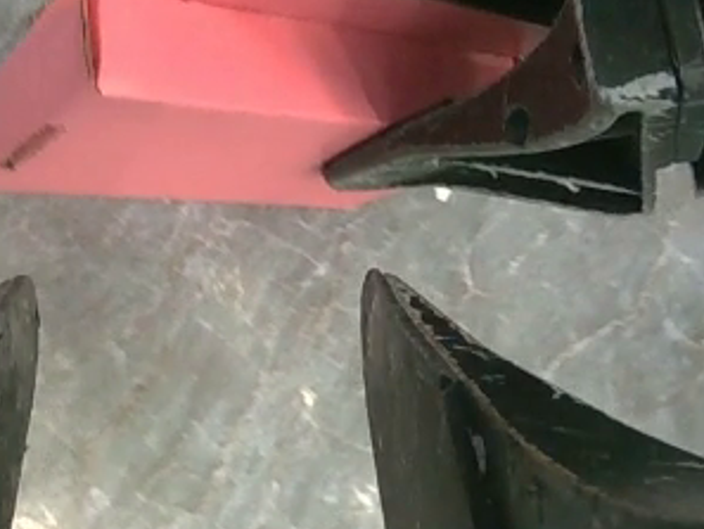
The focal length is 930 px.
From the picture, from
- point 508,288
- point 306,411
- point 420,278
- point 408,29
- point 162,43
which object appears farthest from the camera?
point 508,288

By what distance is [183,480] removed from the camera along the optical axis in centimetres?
25.5

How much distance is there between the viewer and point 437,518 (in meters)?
0.099

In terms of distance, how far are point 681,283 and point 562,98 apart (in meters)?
0.277

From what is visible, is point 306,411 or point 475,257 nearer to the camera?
point 306,411

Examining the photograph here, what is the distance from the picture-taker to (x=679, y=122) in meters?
0.158

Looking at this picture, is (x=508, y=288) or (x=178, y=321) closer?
(x=178, y=321)

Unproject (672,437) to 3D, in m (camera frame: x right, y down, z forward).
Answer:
(0.123, 0.067, 0.392)

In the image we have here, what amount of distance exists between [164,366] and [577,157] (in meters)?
0.122

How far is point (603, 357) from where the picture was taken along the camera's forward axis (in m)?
0.378

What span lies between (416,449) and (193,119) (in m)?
0.110

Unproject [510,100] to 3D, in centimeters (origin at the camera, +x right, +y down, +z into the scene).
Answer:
(3.1, -3.2, 18.7)

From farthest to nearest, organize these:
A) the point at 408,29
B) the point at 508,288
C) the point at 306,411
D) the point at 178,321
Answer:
the point at 508,288, the point at 306,411, the point at 178,321, the point at 408,29

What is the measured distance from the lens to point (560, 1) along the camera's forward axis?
22.1cm

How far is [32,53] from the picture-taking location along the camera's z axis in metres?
0.193

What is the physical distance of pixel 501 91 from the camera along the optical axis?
0.189 metres

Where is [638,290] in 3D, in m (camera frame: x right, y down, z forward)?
(0.115, 0.010, 0.402)

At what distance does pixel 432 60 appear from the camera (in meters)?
0.235

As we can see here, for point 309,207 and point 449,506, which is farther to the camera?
point 309,207

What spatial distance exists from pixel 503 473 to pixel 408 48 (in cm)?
16.4

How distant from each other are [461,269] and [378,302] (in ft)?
0.665

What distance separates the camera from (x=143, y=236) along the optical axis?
0.262 metres

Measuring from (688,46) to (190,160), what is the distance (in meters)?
0.121
